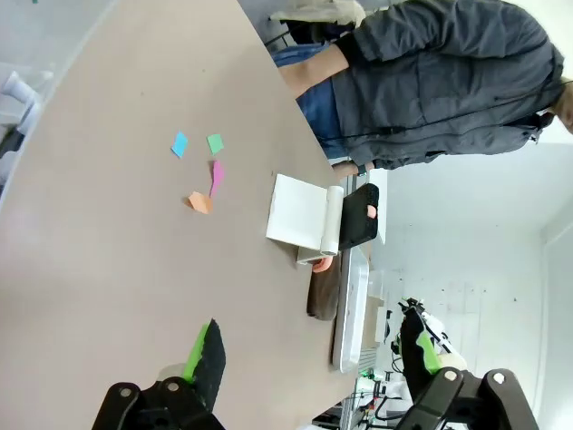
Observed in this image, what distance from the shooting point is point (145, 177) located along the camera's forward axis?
26.0 centimetres

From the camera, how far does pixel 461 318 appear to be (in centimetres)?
323.5

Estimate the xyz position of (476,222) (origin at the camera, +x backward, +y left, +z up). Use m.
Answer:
(-3.362, -2.192, -0.083)

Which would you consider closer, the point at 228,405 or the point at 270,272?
the point at 228,405

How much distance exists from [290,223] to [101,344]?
31.6 cm

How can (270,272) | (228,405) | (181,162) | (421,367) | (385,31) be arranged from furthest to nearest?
1. (385,31)
2. (270,272)
3. (228,405)
4. (181,162)
5. (421,367)

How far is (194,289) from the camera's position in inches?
12.47

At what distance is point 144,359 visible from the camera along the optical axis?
0.249 metres

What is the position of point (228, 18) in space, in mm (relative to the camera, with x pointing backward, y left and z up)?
(-366, 75, 252)

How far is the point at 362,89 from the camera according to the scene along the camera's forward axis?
27.64 inches

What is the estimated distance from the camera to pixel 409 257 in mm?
3794

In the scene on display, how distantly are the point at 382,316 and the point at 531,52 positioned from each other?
244.9 centimetres

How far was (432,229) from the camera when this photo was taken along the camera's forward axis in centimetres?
376.9

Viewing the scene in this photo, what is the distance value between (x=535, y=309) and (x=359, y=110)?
360.6 cm

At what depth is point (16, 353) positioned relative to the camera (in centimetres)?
14.3

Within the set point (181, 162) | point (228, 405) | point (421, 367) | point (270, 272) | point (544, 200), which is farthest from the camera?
point (544, 200)

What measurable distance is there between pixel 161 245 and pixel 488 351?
12.634ft

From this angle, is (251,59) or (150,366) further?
(251,59)

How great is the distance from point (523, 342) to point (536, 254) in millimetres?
1027

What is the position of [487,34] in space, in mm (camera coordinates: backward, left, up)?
(-526, -423, 383)

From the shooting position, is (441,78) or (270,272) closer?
(270,272)

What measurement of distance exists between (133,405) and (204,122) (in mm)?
301

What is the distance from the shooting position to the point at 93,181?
21.2 centimetres
